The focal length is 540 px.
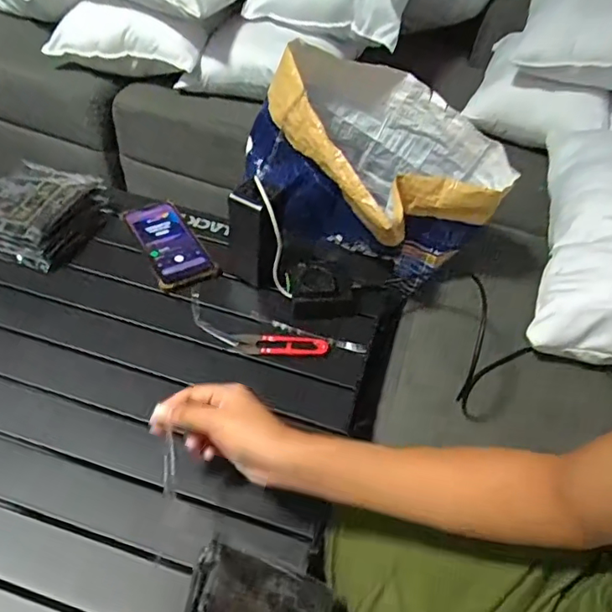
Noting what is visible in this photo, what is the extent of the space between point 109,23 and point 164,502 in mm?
942

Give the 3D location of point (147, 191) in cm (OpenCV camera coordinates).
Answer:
(-36.7, -26.5, 126.4)

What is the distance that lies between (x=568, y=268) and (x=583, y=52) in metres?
0.647

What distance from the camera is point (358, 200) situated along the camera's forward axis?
652 millimetres

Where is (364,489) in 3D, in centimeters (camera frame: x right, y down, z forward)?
(4.6, 14.5, 42.9)

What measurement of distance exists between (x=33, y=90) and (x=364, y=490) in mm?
1188

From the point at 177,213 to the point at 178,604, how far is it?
51.8 cm

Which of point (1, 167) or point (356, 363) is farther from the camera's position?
point (1, 167)

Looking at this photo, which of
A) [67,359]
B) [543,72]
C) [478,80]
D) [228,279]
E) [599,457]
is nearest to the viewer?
[599,457]

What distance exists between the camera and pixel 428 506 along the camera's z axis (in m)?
0.423

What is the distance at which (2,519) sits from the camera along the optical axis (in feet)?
1.606

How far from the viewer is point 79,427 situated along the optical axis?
560mm

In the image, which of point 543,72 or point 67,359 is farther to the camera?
point 543,72

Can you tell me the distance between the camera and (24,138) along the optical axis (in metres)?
1.264

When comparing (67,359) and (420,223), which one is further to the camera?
(420,223)

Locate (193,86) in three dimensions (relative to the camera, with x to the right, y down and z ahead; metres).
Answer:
(-0.230, -0.447, 1.113)

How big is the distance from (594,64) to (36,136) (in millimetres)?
1150

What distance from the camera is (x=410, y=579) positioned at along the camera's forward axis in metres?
0.486

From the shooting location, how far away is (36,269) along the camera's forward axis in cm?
69.9

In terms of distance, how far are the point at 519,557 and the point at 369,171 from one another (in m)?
0.591

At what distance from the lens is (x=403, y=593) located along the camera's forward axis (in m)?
0.484

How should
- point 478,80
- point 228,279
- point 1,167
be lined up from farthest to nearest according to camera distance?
point 478,80
point 1,167
point 228,279

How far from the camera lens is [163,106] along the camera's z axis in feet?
3.700
